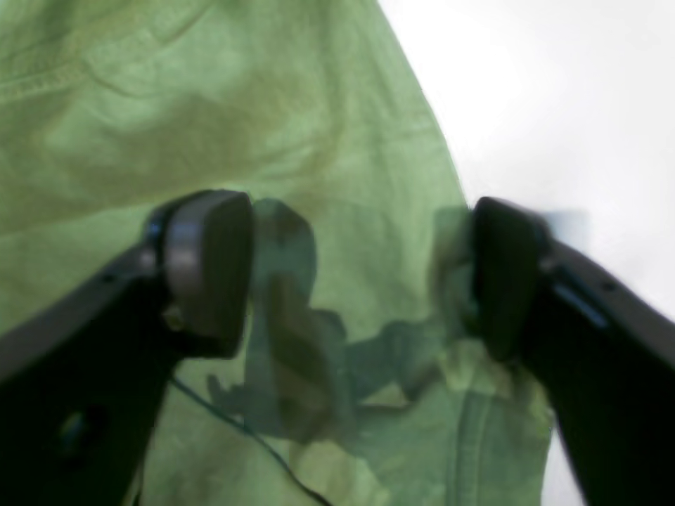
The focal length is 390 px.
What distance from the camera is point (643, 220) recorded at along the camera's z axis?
9.3 cm

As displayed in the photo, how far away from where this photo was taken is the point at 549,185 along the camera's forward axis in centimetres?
9.8

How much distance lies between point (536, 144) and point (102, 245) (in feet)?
0.42

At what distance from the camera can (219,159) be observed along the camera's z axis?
0.11m

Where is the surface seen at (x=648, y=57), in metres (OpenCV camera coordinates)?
(0.075, -0.047, 0.088)

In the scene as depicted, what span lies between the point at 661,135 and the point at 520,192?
0.114ft

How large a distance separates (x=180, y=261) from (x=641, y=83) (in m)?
0.11

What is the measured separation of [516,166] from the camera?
0.10 m

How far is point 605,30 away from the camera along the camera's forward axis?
0.09 m

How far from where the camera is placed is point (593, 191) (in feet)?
0.31

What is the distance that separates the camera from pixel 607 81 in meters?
0.09

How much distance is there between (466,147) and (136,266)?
0.274 ft

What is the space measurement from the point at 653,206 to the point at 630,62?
36mm

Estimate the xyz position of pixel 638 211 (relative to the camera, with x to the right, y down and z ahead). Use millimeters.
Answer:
(76, -10, 93)

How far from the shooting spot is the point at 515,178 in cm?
10.0

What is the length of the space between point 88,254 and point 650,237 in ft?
0.52

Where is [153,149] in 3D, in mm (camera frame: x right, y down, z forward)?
(-51, -29, 111)

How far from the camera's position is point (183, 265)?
7.3 cm
